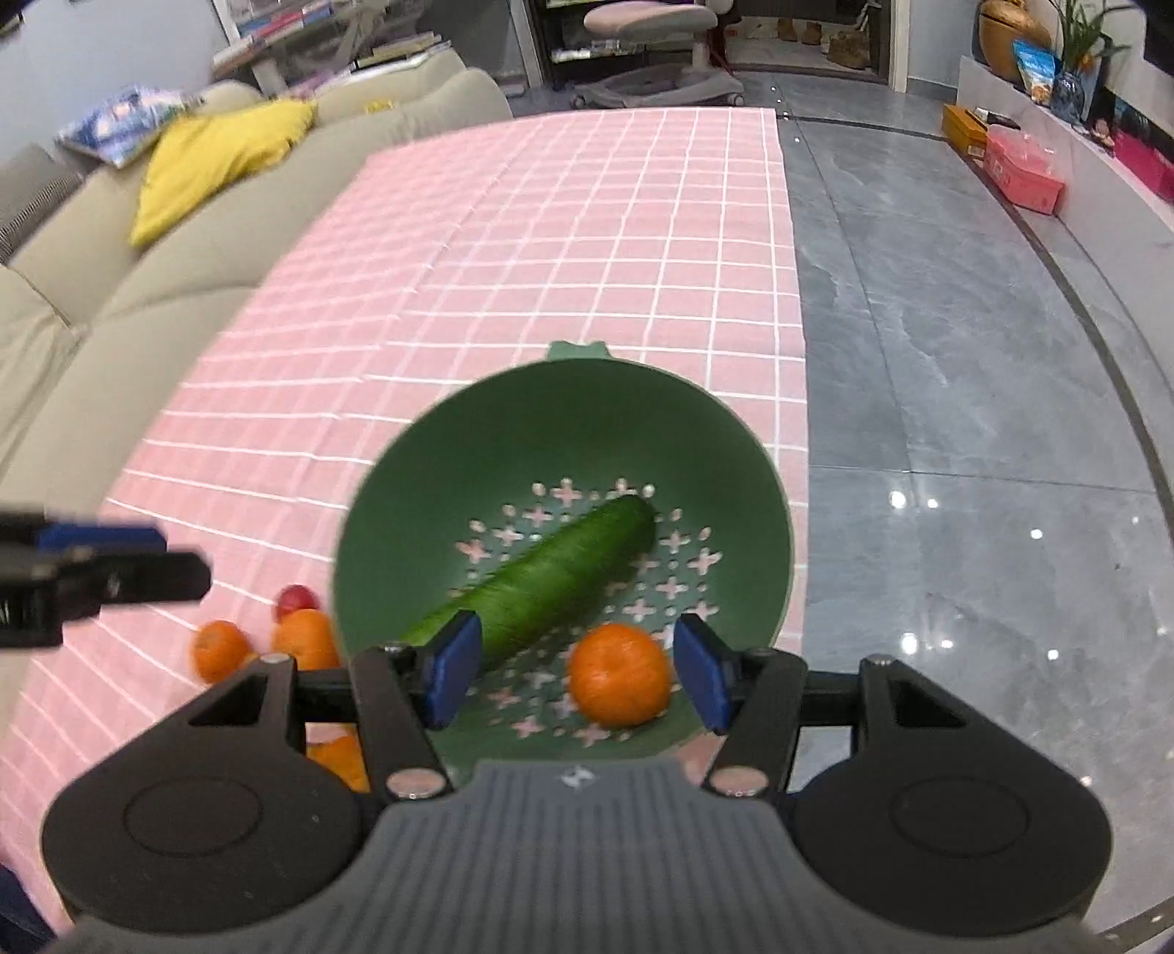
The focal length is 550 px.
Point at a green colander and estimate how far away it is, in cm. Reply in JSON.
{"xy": [566, 412], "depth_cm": 29.0}
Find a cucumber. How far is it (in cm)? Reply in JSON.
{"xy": [558, 579], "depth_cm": 24.5}
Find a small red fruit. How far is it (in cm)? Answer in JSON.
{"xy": [298, 599], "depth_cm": 29.3}
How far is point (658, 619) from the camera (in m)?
0.276
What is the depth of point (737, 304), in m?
0.395
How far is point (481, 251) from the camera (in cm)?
50.0
